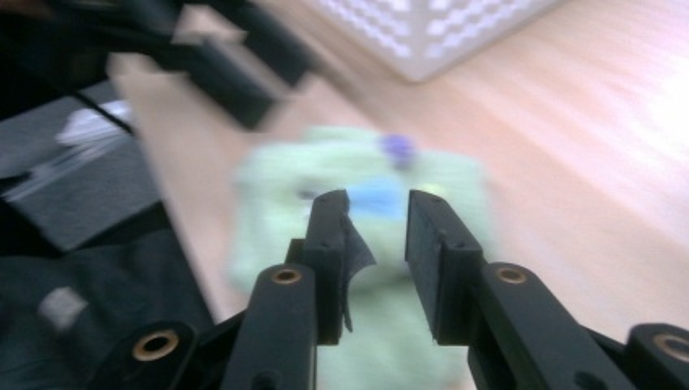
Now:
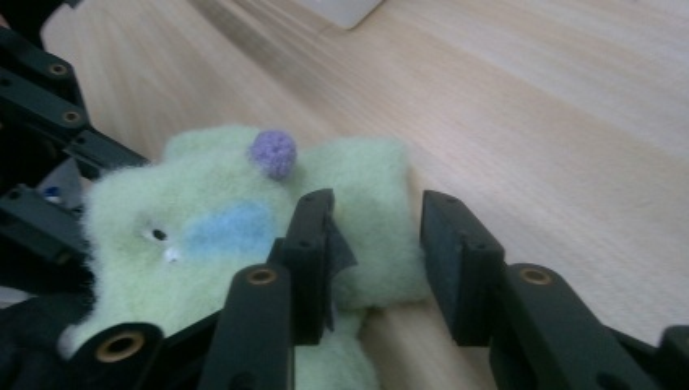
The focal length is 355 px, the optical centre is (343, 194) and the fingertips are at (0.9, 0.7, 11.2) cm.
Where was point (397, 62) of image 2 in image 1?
[451, 116]
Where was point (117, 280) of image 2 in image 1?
[275, 223]
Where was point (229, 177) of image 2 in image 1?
[369, 161]
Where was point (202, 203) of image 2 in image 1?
[349, 176]
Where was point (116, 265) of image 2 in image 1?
[272, 212]
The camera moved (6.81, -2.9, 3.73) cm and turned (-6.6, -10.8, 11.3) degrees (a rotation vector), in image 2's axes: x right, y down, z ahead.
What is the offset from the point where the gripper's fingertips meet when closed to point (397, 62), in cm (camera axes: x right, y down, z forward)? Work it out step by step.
Match in image 1: (451, 116)
Lens distortion: small
Without the rotation = (451, 116) rotated by (6.6, 10.8, -11.3) degrees = (511, 35)
Shift in x = 511 − 397 = 114 px
Pixels from centre = 511 − 343 = 168 px
Depth = (focal length × move right − pixels from centre × move ahead) / shift = (355 × 6.81 − 168 × 3.73) / 114 = (2417.55 − 626.64) / 114 = 1790.91 / 114 = 15.7 cm
Right of the camera = (x − centre x) × depth / focal length = (397 − 343) × 15.7 / 355 = 2.4 cm
Down from the camera = (y − centre y) × depth / focal length = (62 − 194) × 15.7 / 355 = -5.8 cm
Offset = (right, down, depth) − fingertips = (2.4, -5.8, 15.7) − (0.9, 0.7, 11.2) = (1.5, -6.5, 4.5) cm
Would the fingertips close on that exact spot? no
